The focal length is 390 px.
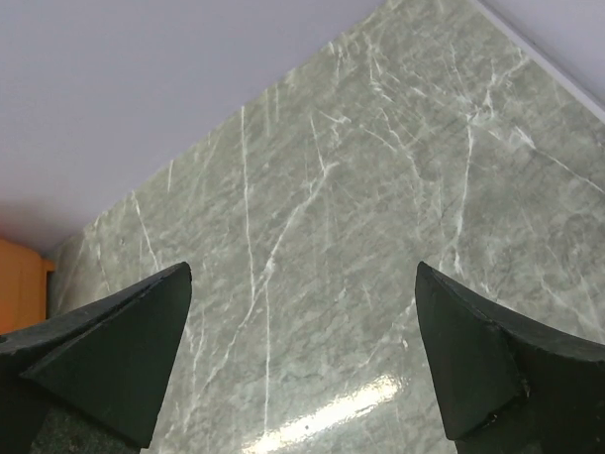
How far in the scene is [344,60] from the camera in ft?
1.76

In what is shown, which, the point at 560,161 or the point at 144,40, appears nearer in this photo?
the point at 560,161

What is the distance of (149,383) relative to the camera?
0.11 metres

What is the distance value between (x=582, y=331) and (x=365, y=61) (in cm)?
39.8

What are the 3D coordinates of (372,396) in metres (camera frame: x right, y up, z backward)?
(0.066, -0.160, -0.365)

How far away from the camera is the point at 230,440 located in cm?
42.0

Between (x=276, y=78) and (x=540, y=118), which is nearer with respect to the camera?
(x=540, y=118)

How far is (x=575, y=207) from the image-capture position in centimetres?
33.6

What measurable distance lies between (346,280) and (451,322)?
1.032 ft

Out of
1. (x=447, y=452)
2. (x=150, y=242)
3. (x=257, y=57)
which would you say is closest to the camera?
(x=447, y=452)

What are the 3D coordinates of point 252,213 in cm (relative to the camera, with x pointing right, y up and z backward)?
(-6.5, 1.8, -51.8)

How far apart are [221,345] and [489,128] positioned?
38.9 cm

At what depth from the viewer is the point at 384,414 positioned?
35.4 centimetres

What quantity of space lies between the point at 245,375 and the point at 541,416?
412mm

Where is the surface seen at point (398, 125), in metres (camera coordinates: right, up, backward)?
(0.114, 0.120, -0.456)

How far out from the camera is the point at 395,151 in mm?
446

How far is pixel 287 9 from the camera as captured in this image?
513 millimetres

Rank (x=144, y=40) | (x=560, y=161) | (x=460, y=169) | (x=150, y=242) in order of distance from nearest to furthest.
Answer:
(x=560, y=161), (x=460, y=169), (x=144, y=40), (x=150, y=242)

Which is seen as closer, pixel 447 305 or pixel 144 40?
pixel 447 305

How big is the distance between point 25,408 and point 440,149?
1.378 feet

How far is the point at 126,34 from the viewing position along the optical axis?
0.48 metres

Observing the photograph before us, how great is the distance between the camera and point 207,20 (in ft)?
1.62

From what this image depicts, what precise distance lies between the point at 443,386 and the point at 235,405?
14.60 inches
